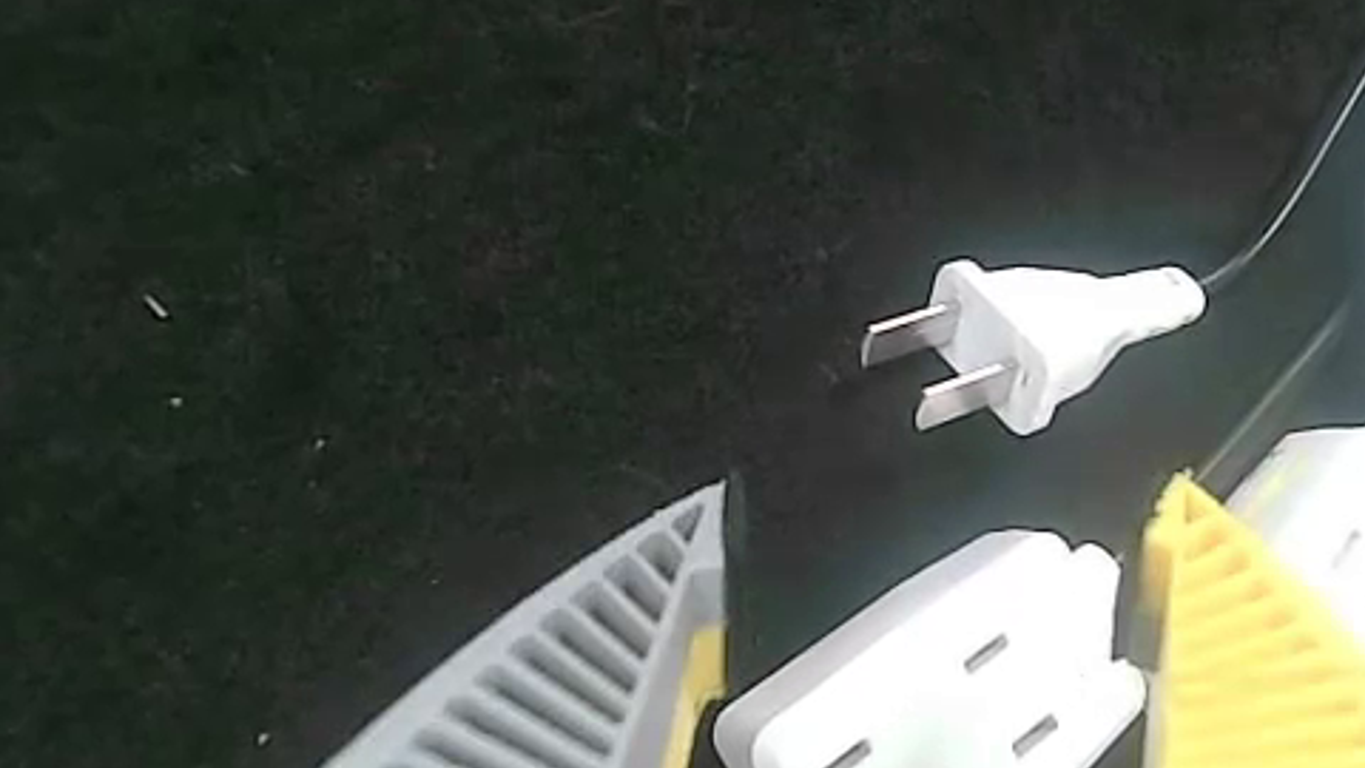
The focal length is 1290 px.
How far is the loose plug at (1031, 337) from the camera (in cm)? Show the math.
Physical span ≈ 2.1 cm
Opposite edges: (1028, 434), (1034, 269)
Apparent span = √((1034 − 1028)² + (434 − 269)²) = 165 px
Distance = focal length × physical span ÷ apparent span = 1290 × 2.1 ÷ 165 = 16.4 cm
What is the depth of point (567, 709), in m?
0.098
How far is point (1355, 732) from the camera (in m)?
0.101
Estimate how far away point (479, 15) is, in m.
0.155
